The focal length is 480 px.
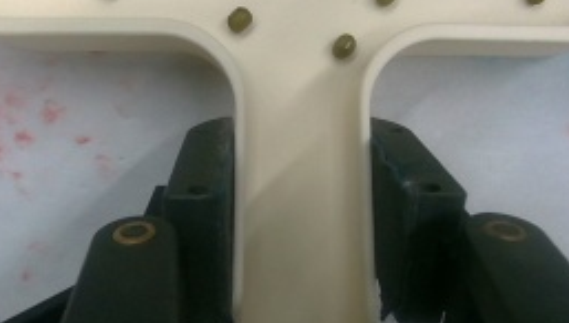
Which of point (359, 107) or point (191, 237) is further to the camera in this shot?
point (359, 107)

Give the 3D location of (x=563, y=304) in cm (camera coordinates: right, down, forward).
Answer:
(3.4, 1.7, 5.8)

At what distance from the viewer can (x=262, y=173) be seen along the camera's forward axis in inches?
3.97

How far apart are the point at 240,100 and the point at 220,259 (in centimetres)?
3.2

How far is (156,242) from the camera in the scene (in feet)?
0.22

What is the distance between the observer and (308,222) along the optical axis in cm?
10.1

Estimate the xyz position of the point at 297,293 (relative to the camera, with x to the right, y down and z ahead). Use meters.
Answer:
(0.003, 0.027, 0.098)

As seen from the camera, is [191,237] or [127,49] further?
[127,49]

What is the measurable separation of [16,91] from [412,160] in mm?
87

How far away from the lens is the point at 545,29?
0.09 m

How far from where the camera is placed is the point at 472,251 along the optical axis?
0.07m

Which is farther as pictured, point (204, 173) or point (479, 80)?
point (479, 80)

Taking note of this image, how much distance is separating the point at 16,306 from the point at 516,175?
0.389 feet

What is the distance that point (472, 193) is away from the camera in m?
0.11

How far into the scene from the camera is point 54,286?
104 millimetres

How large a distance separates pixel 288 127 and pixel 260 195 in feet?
0.05

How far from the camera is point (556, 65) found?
11.8 cm

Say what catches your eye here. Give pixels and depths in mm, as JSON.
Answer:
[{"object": "dustpan handle", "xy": [304, 257], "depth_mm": 100}]
